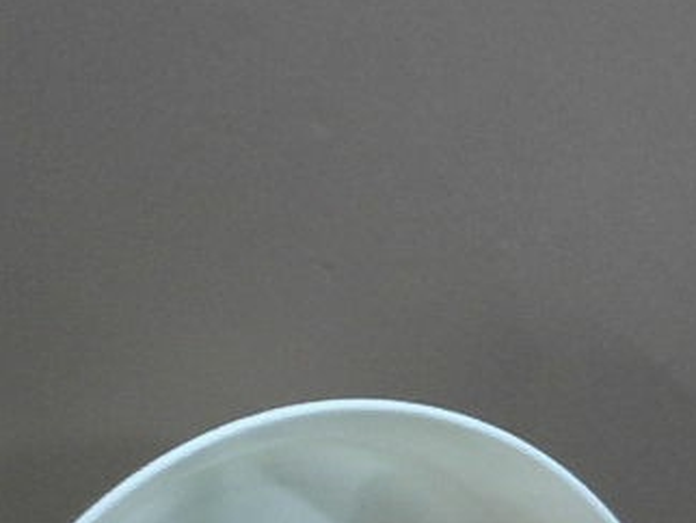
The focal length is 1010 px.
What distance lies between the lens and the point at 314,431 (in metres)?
0.174

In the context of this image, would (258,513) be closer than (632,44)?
Yes

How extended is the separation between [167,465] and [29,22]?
3.71 inches

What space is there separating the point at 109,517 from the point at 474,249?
0.094 m

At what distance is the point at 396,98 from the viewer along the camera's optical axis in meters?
0.215

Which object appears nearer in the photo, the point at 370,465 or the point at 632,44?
the point at 370,465

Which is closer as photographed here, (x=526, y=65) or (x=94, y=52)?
(x=94, y=52)

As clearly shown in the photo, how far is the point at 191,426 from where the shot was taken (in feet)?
0.641

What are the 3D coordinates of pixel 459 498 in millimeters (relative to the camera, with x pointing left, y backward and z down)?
(-21, -191, 45)

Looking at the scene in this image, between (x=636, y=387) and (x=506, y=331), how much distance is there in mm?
34

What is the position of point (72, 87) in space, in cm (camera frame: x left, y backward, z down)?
(5.3, -19.4, -3.4)

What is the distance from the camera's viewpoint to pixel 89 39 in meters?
0.196

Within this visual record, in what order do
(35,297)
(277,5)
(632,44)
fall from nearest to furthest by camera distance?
1. (35,297)
2. (277,5)
3. (632,44)

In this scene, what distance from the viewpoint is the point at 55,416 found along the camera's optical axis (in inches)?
7.39

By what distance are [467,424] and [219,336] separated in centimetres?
6.0

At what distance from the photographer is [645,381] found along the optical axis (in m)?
0.228

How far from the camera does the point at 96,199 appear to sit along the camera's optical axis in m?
0.193

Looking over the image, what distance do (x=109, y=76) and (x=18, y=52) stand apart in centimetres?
1.7

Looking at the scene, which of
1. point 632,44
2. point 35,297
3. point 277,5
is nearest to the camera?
point 35,297

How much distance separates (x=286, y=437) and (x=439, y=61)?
91 millimetres

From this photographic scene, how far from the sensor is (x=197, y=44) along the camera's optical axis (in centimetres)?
20.2

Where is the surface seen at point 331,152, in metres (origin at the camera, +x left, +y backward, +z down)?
(0.003, -0.209, -0.023)

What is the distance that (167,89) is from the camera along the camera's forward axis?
0.200m
